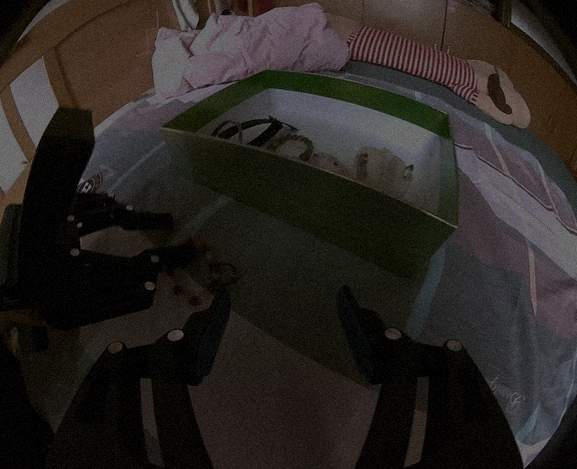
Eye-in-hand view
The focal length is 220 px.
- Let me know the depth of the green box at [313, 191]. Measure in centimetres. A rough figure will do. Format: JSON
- {"answer_cm": 15}
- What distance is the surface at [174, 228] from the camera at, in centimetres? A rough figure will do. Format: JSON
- {"answer_cm": 20}
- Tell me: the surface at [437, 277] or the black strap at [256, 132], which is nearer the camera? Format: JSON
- {"answer": "surface at [437, 277]"}
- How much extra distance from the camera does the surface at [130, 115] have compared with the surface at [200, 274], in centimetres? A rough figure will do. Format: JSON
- {"answer_cm": 24}
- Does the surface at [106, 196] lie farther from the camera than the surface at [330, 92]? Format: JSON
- {"answer": false}
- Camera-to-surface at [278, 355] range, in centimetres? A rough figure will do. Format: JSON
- {"answer_cm": 13}
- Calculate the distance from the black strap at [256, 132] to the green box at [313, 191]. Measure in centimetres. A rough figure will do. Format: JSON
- {"answer_cm": 19}
